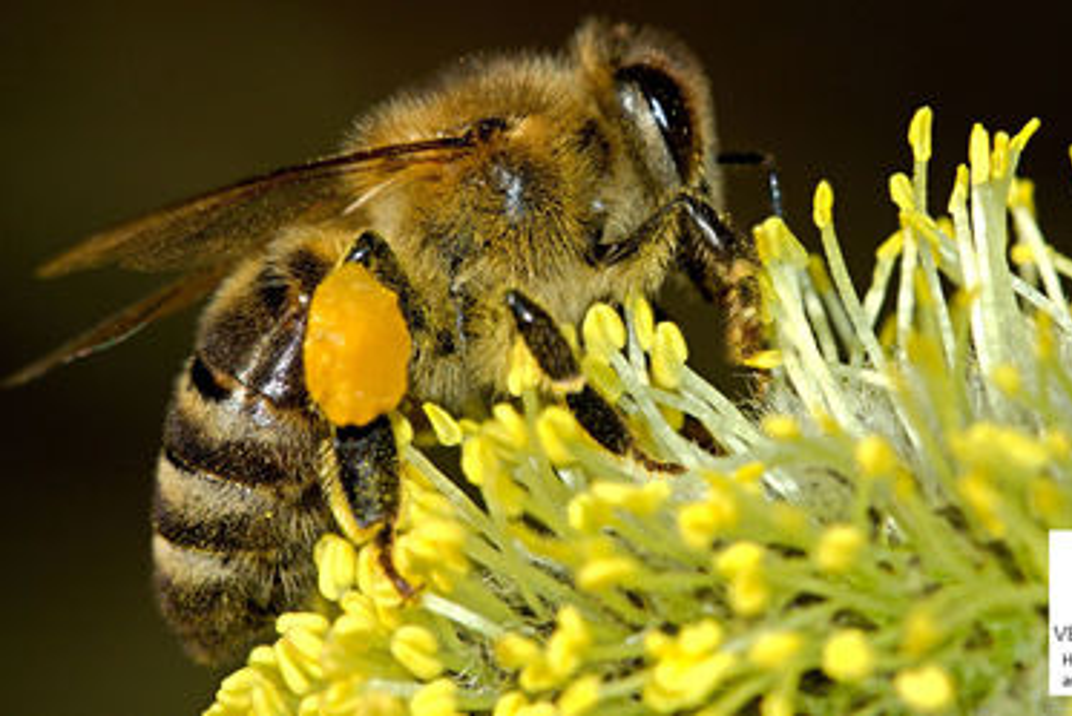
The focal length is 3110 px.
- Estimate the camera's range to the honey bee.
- Estimated at 5.1 cm.
